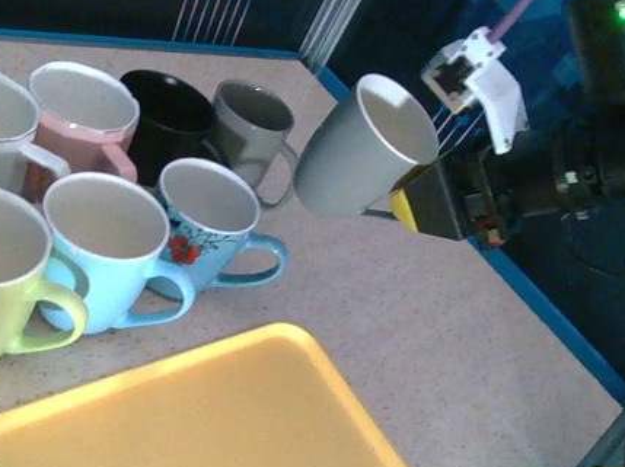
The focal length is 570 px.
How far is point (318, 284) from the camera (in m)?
0.590
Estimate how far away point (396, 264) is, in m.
0.677
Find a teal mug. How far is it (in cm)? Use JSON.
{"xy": [211, 204], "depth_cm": 47.1}
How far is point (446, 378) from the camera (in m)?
0.583
